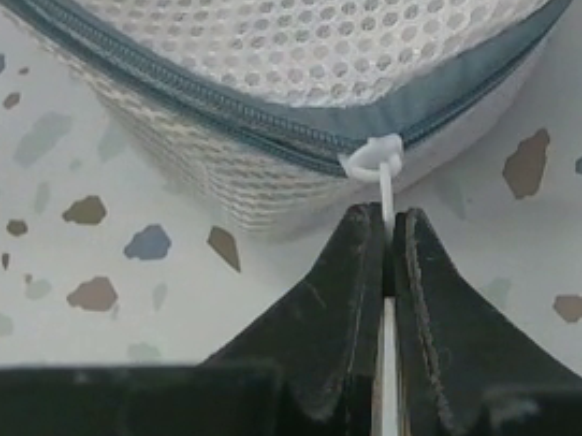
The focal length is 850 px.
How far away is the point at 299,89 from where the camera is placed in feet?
0.472

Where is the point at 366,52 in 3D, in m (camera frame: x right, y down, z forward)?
(0.013, -0.029, 0.144)

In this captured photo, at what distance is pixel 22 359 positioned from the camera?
1.013ft

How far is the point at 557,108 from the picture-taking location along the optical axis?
234mm

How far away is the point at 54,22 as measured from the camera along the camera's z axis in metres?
0.151

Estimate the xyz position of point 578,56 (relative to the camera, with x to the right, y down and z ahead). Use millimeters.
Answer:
(83, -46, 234)

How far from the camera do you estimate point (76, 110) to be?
326 mm

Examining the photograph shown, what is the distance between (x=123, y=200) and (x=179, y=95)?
164mm

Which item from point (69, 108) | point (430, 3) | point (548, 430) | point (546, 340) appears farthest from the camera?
point (69, 108)

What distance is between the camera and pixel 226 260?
27.8cm

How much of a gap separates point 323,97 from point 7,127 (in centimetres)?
22.9

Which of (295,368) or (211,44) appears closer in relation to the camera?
(295,368)

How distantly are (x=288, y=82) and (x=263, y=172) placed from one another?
1.7cm

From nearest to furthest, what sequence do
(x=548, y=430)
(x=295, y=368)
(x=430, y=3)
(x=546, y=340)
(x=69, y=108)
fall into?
(x=548, y=430) → (x=295, y=368) → (x=430, y=3) → (x=546, y=340) → (x=69, y=108)

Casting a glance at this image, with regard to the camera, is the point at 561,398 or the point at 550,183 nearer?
the point at 561,398

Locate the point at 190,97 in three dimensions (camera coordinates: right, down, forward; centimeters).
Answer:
(-1.7, -2.0, 14.4)

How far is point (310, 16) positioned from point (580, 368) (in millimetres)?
123

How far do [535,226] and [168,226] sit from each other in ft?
0.408

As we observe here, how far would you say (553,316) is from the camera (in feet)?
0.730

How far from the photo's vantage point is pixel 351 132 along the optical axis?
0.463 ft

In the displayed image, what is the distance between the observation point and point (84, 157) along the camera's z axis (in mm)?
318

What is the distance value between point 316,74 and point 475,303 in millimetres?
60

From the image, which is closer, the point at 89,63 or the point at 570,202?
the point at 89,63
